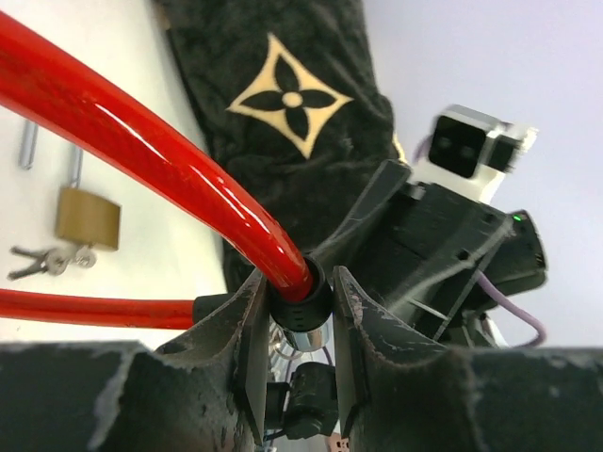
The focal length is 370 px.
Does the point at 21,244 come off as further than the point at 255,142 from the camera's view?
No

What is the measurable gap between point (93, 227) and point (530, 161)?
668 millimetres

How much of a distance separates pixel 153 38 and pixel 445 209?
0.431 meters

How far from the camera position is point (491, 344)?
1.119 ft

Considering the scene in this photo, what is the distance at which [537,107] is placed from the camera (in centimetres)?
61.1

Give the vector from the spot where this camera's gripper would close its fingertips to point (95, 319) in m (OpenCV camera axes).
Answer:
(-0.090, 0.022, 0.010)

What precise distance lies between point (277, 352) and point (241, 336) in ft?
2.032

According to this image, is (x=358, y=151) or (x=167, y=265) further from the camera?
(x=358, y=151)

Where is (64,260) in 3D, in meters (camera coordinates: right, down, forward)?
(-0.200, 0.029, 0.299)

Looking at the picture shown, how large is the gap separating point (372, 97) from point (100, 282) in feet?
1.355

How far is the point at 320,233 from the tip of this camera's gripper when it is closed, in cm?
38.4

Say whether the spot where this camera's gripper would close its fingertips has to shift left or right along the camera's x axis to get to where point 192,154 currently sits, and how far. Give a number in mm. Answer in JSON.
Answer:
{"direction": "left", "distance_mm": 22}

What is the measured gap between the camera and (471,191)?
0.868 ft

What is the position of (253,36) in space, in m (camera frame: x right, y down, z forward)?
(-0.066, -0.235, 0.453)

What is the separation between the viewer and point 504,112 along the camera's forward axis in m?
0.625

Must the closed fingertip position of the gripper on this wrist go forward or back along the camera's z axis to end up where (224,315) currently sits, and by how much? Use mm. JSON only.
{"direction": "back", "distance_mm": 55}

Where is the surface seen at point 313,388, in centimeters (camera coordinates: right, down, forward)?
(0.8, 21.2, 47.6)

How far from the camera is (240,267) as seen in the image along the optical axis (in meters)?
0.562

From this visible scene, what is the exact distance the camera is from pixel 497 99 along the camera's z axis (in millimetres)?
623

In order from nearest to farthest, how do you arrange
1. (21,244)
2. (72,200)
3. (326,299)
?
(326,299) < (21,244) < (72,200)

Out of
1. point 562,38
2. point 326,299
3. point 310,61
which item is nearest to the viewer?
point 326,299

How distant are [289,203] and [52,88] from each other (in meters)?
0.452

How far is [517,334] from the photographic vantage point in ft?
2.357

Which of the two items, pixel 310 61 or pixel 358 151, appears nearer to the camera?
pixel 310 61

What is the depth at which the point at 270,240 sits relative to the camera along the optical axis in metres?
0.099

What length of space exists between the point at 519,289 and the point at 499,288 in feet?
0.058

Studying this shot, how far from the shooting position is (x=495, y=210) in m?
0.232
